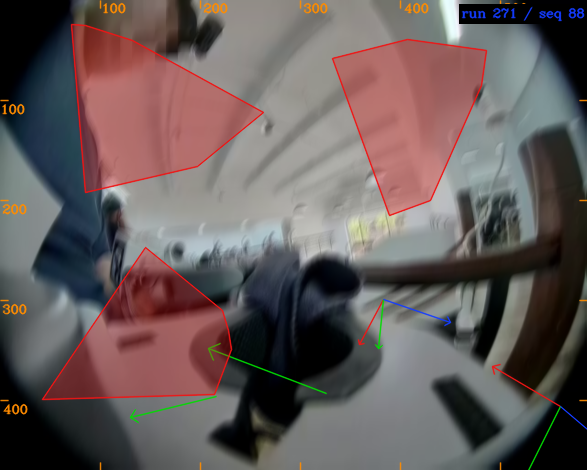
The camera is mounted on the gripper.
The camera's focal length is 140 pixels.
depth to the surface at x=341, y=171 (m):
5.1
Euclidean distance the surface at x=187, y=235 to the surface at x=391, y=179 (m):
9.3
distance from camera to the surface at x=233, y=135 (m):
2.7
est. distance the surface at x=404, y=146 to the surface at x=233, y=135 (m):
5.0
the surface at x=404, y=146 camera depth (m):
3.3
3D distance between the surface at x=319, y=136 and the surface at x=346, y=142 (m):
0.9
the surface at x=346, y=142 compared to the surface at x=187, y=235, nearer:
surface at x=346, y=142
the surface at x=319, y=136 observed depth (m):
3.2
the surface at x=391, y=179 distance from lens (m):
5.2
